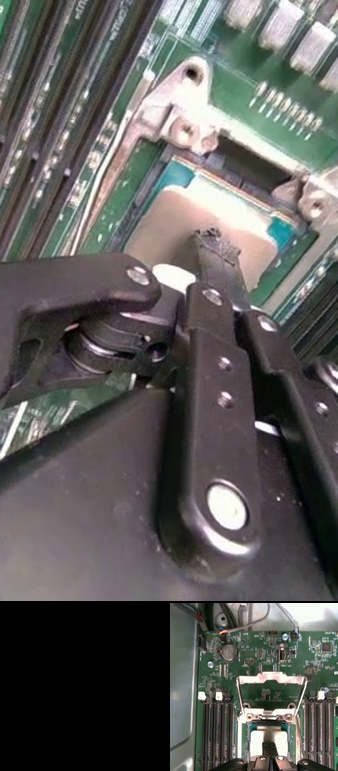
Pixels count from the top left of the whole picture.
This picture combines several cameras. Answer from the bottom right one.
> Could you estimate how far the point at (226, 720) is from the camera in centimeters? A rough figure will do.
~17 centimetres
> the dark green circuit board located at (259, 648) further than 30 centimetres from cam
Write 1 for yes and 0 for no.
0
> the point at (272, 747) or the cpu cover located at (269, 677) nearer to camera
the cpu cover located at (269, 677)
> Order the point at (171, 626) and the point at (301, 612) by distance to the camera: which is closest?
the point at (171, 626)
